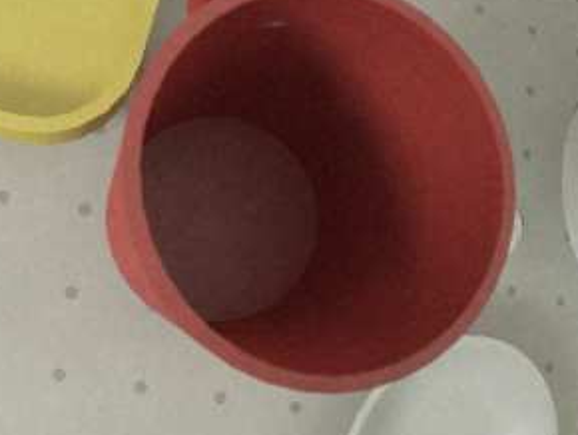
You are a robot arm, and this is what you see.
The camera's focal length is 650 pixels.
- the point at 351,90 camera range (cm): 15.7
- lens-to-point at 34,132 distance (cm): 18.1
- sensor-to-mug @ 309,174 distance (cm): 21.8
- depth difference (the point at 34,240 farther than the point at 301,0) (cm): 8.0
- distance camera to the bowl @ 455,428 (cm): 23.3
